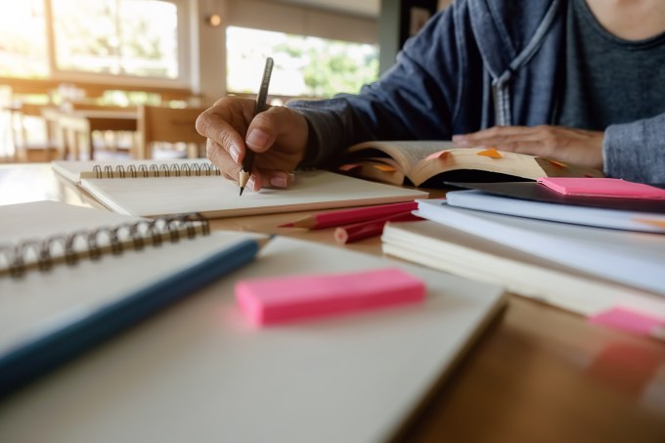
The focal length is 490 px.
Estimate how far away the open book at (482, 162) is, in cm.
69.6
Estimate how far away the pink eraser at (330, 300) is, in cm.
22.5
